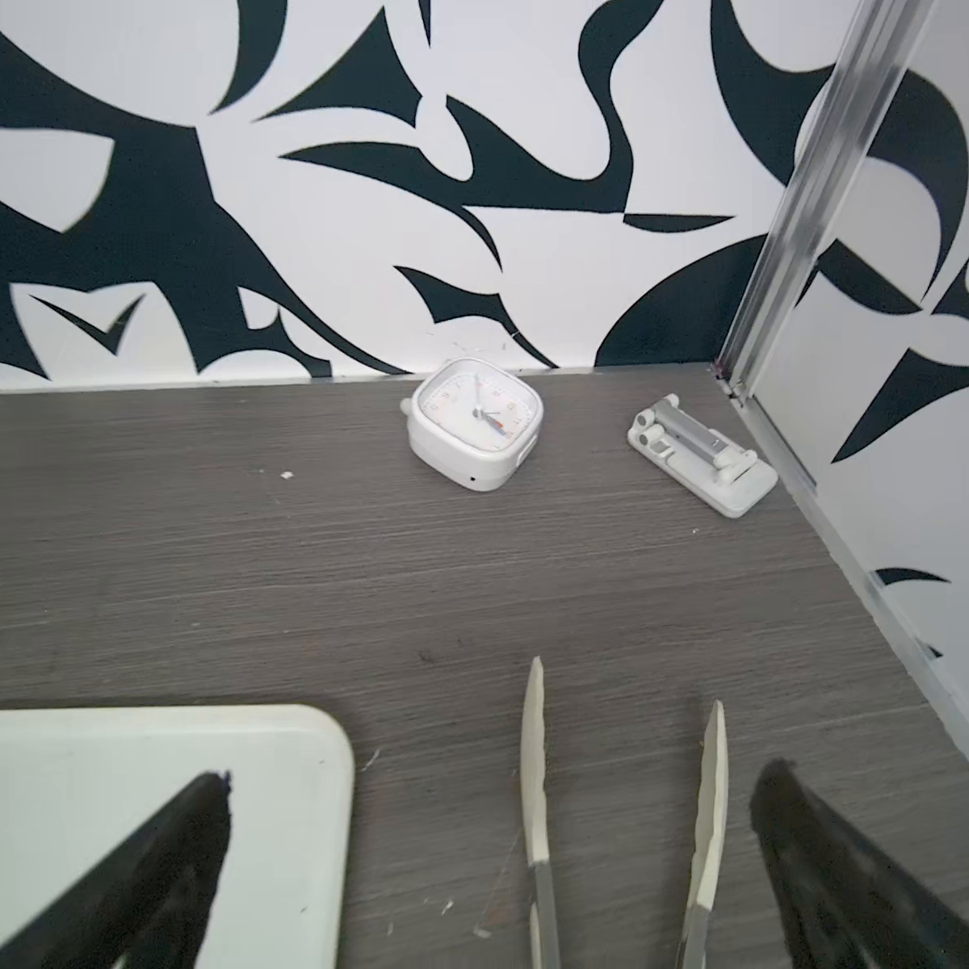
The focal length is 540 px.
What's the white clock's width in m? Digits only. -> 0.095
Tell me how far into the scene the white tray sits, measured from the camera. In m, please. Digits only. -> 0.256
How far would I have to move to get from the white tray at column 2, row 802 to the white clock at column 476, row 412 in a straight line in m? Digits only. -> 0.328
